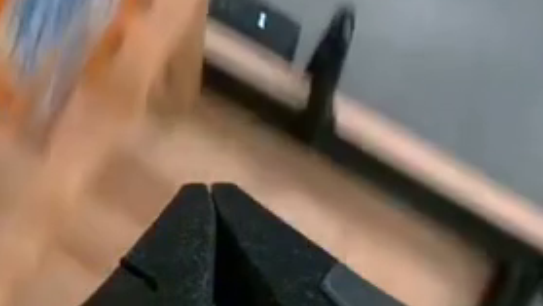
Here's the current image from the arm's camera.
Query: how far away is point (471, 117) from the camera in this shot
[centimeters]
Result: ~132.2 cm
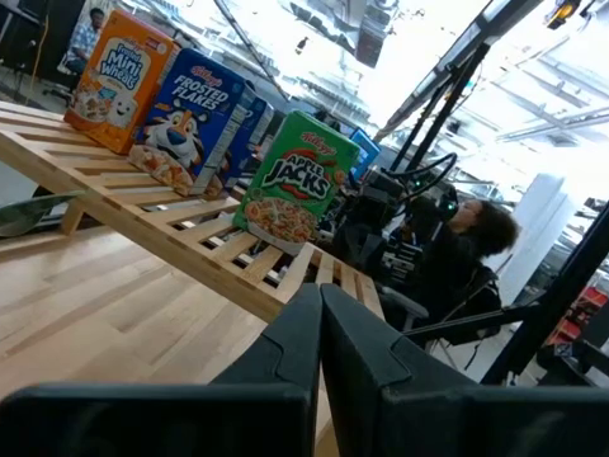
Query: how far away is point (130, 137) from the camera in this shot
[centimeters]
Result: ~40.2 cm
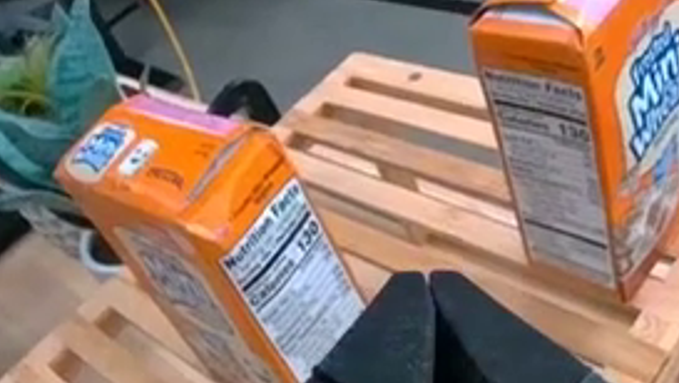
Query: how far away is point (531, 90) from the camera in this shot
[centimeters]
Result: ~24.6 cm
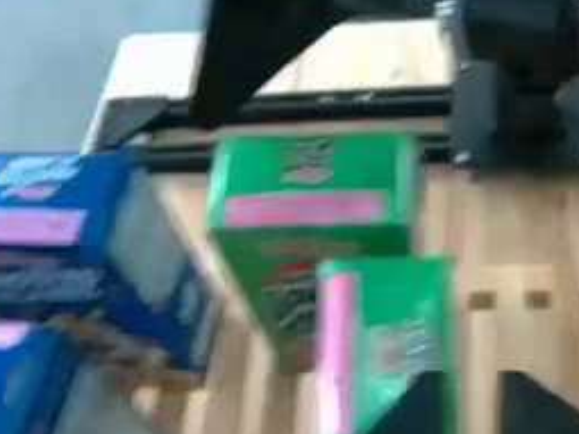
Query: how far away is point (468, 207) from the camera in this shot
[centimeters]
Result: ~59.1 cm
